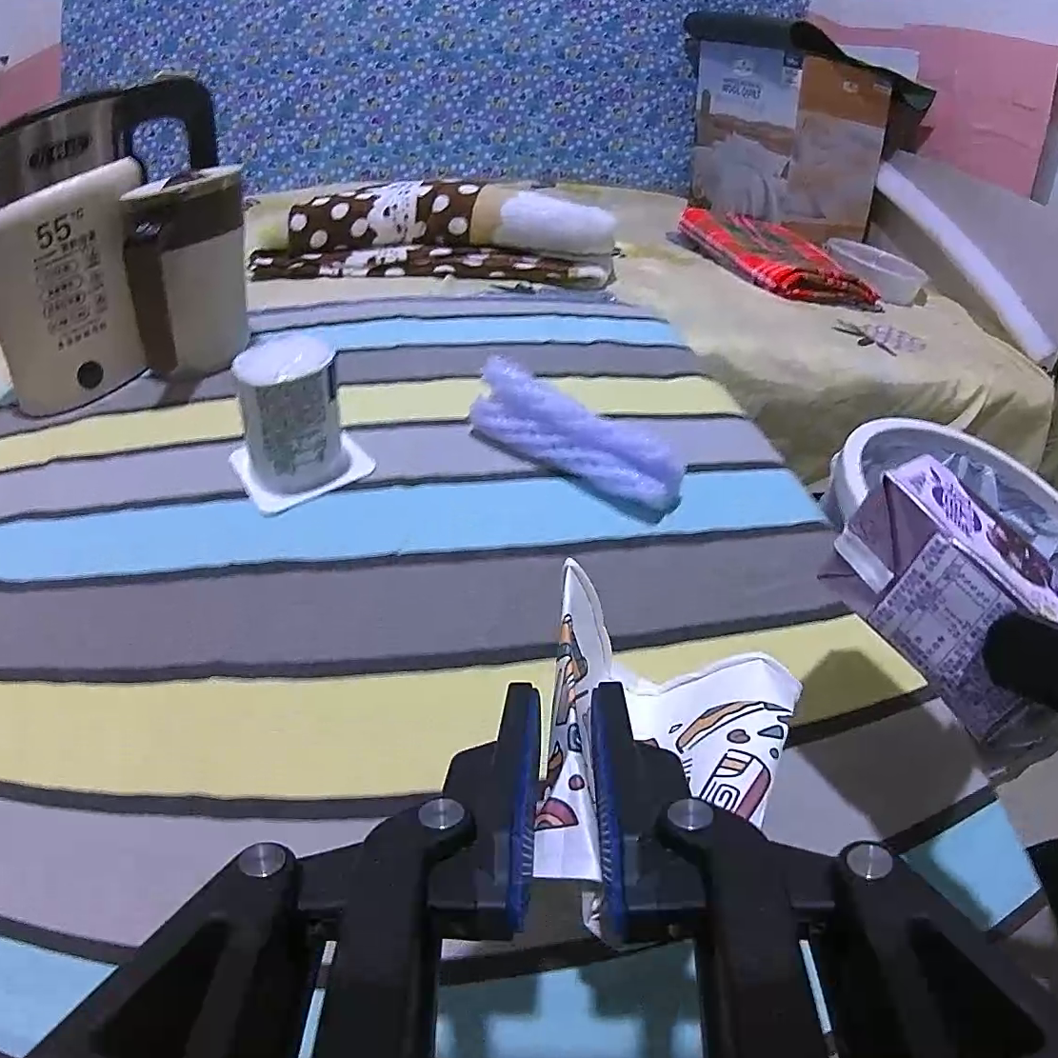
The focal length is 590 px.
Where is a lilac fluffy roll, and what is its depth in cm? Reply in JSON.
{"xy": [583, 433], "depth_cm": 26.5}
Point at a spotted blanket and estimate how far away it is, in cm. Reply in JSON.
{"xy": [406, 233], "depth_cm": 67.7}
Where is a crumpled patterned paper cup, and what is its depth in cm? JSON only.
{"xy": [720, 728], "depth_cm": 13.1}
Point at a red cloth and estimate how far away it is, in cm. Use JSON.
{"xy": [777, 262], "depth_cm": 82.6}
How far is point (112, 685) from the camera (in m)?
0.16
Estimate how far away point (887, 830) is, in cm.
15.9
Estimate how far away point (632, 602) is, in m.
0.23
